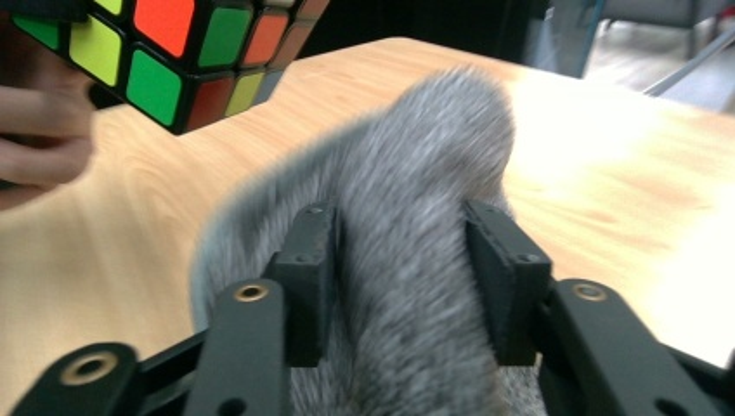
A string stretched from the cube at 174,52 to the fuzzy cloth at 415,260 would measure 8 centimeters.
As the crow flies, point 439,366 to point 503,300 is 2 centimeters.
The camera depth at point 94,321 is 20 centimeters.
